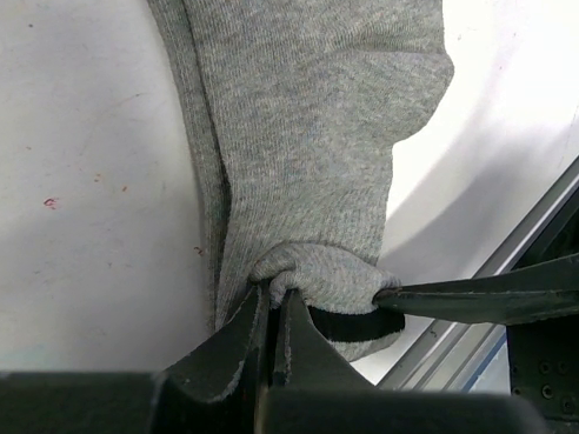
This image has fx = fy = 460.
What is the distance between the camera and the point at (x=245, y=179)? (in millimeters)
135
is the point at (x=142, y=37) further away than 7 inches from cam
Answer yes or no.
No.
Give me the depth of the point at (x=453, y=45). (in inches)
7.9
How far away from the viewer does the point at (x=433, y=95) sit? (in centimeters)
17.1
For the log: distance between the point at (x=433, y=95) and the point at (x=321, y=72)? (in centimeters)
5.1
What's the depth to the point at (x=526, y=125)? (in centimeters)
27.3
